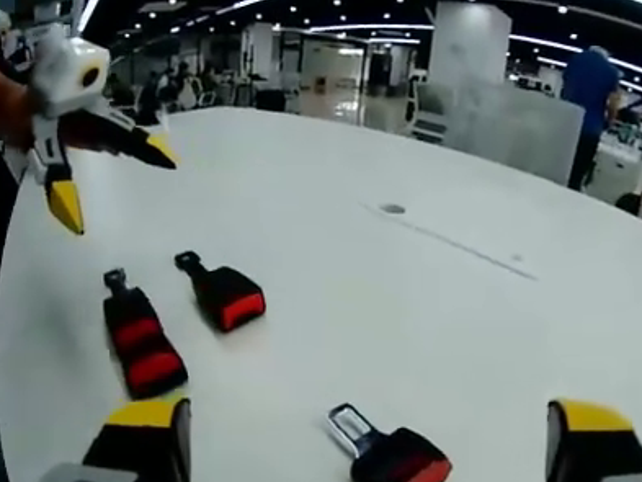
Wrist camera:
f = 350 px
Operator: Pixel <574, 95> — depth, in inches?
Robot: 65.9 in
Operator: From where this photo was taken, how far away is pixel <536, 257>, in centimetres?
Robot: 43.5 cm
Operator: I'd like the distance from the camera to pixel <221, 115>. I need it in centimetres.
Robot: 150.2 cm
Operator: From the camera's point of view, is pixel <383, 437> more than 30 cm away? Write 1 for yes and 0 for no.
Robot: 0
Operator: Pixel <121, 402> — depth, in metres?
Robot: 0.215 m
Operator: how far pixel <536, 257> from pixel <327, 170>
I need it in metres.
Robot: 0.459 m
